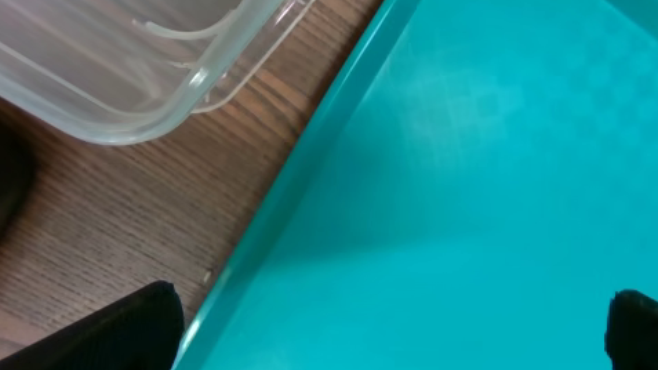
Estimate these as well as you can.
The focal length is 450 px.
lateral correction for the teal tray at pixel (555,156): 0.085 metres to the right
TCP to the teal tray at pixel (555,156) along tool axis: 0.141 metres
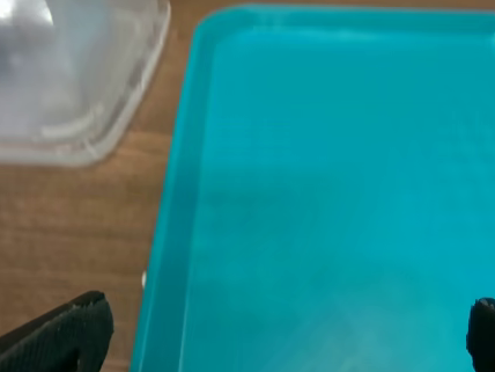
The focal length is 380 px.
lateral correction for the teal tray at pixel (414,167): 0.076 metres to the right
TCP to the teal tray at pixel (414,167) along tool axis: 0.141 metres
